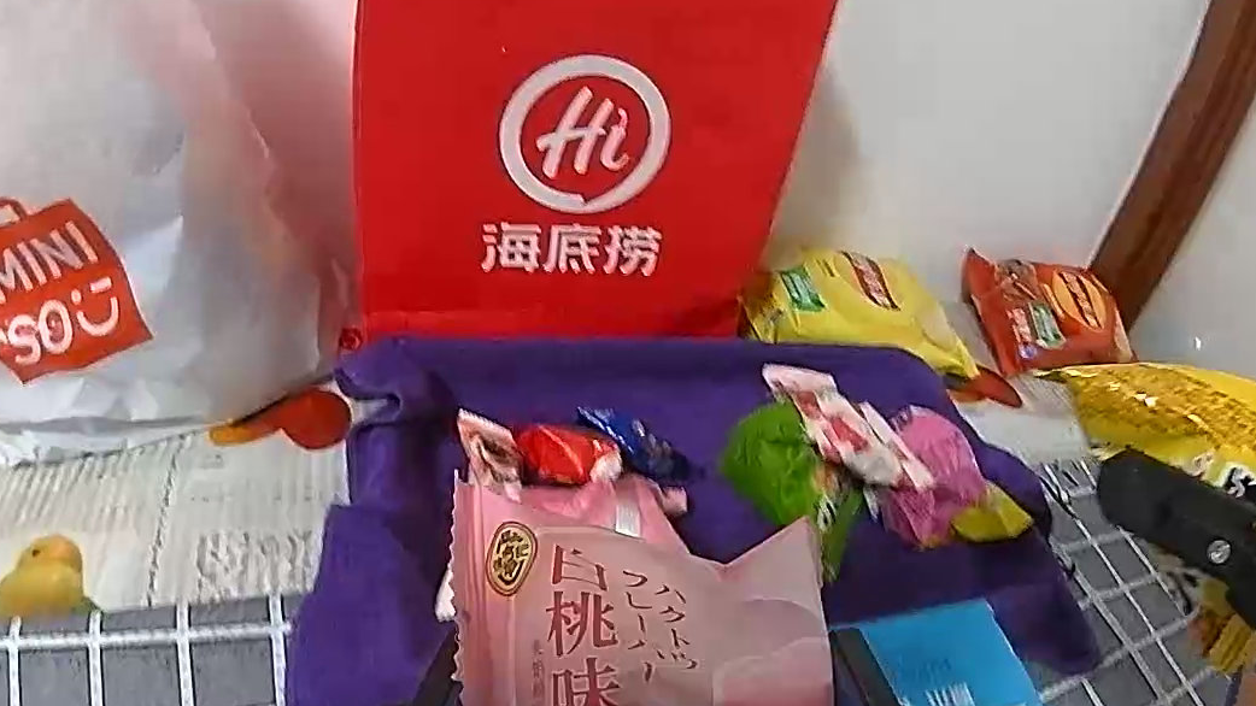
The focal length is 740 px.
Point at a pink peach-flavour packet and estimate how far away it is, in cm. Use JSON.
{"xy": [609, 648], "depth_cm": 10.5}
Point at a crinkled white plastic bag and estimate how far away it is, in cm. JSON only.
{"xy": [53, 181], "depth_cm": 21.4}
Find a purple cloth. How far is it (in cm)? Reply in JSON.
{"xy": [368, 631], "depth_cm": 25.5}
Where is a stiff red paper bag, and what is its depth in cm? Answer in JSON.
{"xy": [582, 82], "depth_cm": 31.8}
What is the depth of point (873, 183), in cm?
53.3
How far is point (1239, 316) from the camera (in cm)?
52.8
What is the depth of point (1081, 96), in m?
0.508
